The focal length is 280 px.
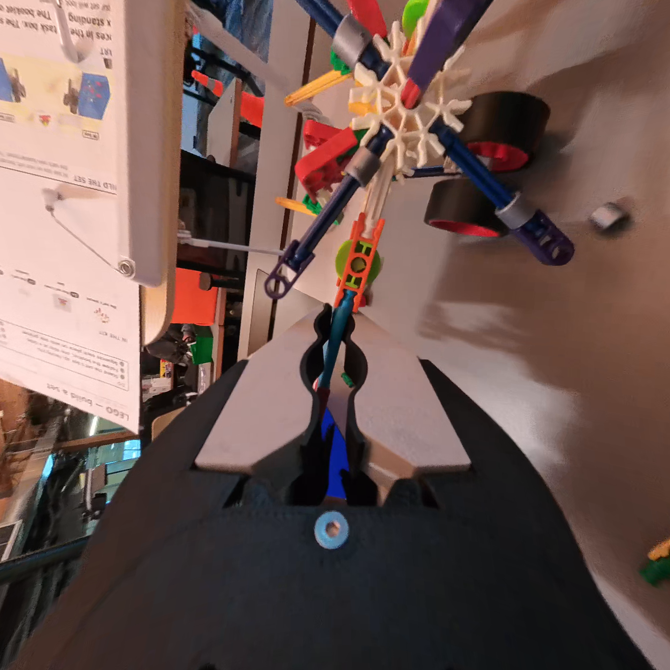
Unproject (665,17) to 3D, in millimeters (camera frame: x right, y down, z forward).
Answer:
(127, -122, 108)

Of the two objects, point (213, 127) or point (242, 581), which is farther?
point (213, 127)

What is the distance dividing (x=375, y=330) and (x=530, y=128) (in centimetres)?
11.2

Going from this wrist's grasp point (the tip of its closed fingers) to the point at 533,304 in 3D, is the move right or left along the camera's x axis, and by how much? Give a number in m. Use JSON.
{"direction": "right", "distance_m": 0.103}

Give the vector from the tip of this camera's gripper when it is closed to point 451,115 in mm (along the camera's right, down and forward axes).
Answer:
(36, -53, -64)

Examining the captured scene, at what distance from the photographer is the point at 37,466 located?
4813 mm

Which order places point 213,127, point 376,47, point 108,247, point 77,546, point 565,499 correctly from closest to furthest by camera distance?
point 376,47
point 565,499
point 108,247
point 77,546
point 213,127

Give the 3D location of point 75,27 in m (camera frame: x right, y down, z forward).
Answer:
(-0.161, -0.191, 0.175)

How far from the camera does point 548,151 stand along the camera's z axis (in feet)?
0.459

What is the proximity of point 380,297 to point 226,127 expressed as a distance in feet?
5.513

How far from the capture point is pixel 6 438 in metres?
4.779

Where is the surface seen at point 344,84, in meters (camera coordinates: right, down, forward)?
(0.009, -0.246, 0.276)

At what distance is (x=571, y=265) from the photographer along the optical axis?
5.22 inches

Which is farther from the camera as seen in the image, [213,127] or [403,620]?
[213,127]

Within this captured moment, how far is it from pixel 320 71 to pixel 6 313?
1.333ft

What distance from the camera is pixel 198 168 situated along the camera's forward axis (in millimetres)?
1147

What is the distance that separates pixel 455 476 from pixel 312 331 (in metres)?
0.068

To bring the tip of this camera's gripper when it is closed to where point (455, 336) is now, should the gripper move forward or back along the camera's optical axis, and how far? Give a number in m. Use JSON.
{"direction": "forward", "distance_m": 0.030}

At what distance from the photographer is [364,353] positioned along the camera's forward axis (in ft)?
0.320

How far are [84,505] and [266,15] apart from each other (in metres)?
4.455

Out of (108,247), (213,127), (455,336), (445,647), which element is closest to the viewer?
(445,647)

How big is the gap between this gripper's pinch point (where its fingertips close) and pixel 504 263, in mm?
98

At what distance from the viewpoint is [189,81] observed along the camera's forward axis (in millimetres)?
4498

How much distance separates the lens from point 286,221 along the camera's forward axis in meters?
0.403

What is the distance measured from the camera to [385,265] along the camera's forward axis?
236 mm

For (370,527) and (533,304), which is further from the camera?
(533,304)

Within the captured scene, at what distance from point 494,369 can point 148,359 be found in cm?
421.9
